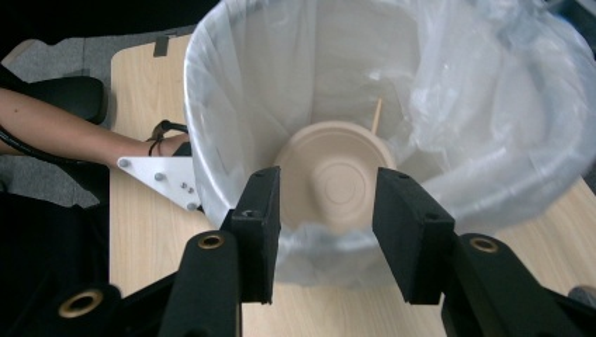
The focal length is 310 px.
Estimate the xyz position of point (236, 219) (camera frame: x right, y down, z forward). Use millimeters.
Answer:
(-15, 13, 74)

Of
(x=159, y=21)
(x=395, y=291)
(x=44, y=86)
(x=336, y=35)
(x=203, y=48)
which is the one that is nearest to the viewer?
(x=203, y=48)

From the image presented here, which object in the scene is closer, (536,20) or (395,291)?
(536,20)

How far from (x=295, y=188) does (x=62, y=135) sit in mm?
277

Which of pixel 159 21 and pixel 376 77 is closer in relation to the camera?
pixel 376 77

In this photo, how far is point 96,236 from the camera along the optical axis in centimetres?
45.2

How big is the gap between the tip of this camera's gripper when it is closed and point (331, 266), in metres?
0.047

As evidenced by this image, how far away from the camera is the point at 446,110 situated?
231 millimetres

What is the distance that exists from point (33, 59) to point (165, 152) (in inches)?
63.90

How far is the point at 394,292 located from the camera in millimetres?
342

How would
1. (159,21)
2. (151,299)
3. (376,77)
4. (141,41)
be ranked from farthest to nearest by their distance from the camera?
(141,41) → (159,21) → (376,77) → (151,299)

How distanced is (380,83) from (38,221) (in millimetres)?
512

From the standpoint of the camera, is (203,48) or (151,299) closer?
(151,299)

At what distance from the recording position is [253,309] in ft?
1.121

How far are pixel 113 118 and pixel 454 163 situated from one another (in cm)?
46.4

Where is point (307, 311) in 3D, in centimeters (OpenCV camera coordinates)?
(1.1, 15.9, 33.8)

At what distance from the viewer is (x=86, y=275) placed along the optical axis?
40.5cm

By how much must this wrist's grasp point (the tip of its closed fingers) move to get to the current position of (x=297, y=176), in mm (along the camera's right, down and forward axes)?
(-9, 2, 239)

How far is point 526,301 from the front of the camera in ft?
0.175

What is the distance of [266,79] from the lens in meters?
0.254

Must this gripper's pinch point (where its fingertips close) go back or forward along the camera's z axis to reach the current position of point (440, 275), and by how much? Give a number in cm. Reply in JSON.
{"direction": "back", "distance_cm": 3.7}

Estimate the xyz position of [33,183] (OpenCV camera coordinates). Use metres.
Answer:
(-1.018, 0.057, 1.166)

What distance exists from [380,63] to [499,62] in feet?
0.381

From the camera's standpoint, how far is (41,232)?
43.4 cm

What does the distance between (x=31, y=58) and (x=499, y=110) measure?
1.910 metres

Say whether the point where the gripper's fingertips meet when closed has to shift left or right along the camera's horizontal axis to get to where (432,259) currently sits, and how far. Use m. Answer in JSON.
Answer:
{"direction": "right", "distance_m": 0.024}

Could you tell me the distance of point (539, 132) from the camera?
0.537 feet
